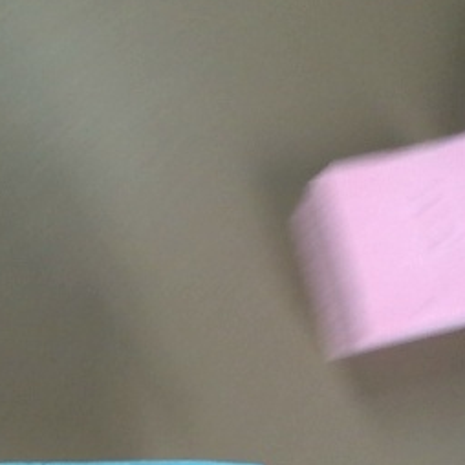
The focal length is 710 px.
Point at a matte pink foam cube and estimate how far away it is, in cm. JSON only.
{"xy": [421, 240], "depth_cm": 23.2}
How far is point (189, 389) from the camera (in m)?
0.291
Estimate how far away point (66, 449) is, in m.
0.291
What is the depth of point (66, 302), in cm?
29.7
